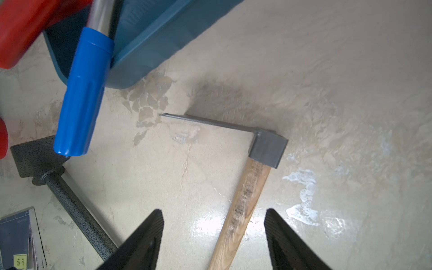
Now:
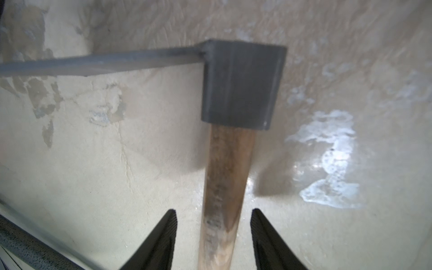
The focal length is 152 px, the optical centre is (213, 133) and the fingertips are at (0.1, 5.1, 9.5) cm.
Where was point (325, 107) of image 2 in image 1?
[304, 166]
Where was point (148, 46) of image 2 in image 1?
[223, 113]
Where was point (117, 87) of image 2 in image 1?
[198, 126]
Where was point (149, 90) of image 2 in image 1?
[216, 133]
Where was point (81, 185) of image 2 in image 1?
[144, 175]
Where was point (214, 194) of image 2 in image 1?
[243, 194]
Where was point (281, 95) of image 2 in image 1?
[284, 155]
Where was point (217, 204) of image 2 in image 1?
[244, 200]
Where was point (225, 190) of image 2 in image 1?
[250, 193]
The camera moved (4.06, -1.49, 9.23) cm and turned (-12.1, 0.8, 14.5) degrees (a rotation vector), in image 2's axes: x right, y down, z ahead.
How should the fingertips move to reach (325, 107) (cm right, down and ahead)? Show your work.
Match in image 1: (304, 166)
Lens distortion: small, but non-square pixels can throw off triangulation
Depth by eye ≈ 8.1 cm
Right of the camera = (x - centre x) * depth / focal length = (325 - 213) * 8.1 / 152 = 6.0 cm
Down from the camera = (y - centre y) * depth / focal length = (107 - 133) * 8.1 / 152 = -1.4 cm
Offset = (right, down, depth) - fingertips = (6.0, -1.4, 8.1) - (0.1, 5.1, 9.5) = (5.9, -6.5, -1.4) cm
Between the fingers? no
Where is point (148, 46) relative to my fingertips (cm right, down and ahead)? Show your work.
Match in image 1: (223, 113)
Lens distortion: small
Without the rotation = (223, 113) rotated by (12.1, -0.8, -14.5) degrees = (212, 78)
Shift in x = 212 - 148 = 64 px
Pixels from centre = 212 - 213 = -1 px
Depth = (focal length * move right - pixels from centre * move ahead) / shift = (152 * 4.06 - (-1) * 9.23) / 64 = (617.12 - (-9.23)) / 64 = 626.35 / 64 = 9.8 cm
Right of the camera ≈ -4.2 cm
Down from the camera ≈ -5.3 cm
Offset = (right, down, depth) - fingertips = (-4.2, -5.3, 9.8) - (0.1, 5.1, 9.5) = (-4.3, -10.4, 0.3) cm
Between the fingers? no
